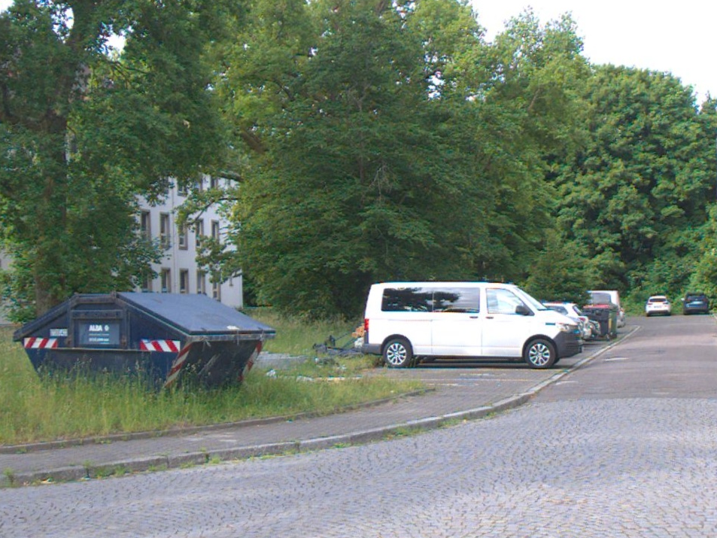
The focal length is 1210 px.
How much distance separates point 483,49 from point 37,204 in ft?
88.7

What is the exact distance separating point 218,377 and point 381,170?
93.4ft

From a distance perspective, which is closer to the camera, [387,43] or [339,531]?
[339,531]

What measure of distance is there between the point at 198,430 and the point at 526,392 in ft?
24.2

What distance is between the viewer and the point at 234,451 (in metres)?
13.4

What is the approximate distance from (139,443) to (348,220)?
34168 millimetres

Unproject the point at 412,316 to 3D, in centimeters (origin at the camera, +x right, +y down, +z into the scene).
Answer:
(130, 107, 2893)

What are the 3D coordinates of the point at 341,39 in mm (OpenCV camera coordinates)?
(-623, -8080, 45104)

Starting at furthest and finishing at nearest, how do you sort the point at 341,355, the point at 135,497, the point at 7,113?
the point at 7,113, the point at 341,355, the point at 135,497

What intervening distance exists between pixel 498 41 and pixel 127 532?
4733 centimetres

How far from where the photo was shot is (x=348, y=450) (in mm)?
13233

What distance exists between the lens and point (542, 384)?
74.4 ft

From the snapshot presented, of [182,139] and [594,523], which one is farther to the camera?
[182,139]

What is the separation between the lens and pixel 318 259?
45034 millimetres

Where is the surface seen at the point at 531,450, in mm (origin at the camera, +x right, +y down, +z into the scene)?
(1758, 1758, 12333)

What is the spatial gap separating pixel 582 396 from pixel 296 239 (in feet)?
95.5

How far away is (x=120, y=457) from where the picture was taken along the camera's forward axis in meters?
12.9

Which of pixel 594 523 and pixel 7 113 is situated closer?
pixel 594 523

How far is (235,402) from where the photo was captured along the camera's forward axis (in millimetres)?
16425

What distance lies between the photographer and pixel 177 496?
992 cm

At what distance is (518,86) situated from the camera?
61.8 meters

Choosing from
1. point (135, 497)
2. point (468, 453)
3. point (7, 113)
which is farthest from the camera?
point (7, 113)

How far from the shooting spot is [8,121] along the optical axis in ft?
118
